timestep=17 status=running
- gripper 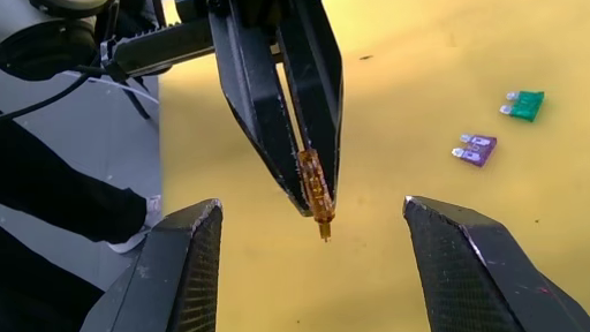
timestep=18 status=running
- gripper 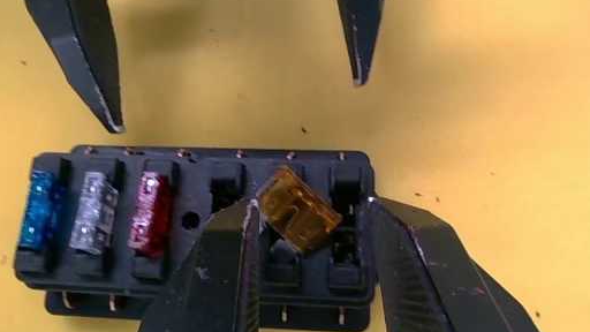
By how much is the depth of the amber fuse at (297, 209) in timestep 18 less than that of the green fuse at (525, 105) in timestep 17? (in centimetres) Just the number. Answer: 13.6
